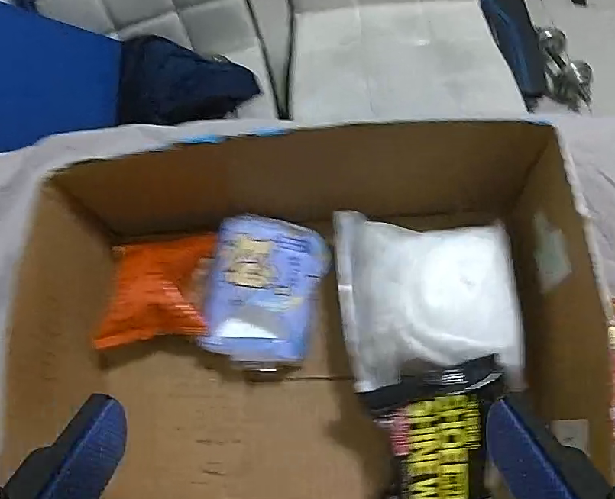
<question>From the camera, how far is the spot at pixel <458, 313>? Round it.</question>
<answer>around 10 in</answer>
<question>depth of the spot at pixel <428, 78>
Round it.</question>
<answer>around 31 in</answer>
<question>I need to know which of the spot at pixel <367, 65> and the spot at pixel <399, 445> is farther from the camera.</question>
<answer>the spot at pixel <367, 65></answer>
<question>If you stretched a string from the spot at pixel <13, 156> straight to the spot at pixel <428, 78>, how long would it be? Round it.</question>
<answer>around 26 in</answer>
<question>Estimate the distance that separates the spot at pixel <399, 445> and the spot at pixel <458, 313>. Round it.</question>
<answer>around 3 in</answer>
<question>Depth check: which is nearer the camera, the spot at pixel <377, 270> or the spot at pixel <13, 156>?</question>
<answer>the spot at pixel <377, 270></answer>
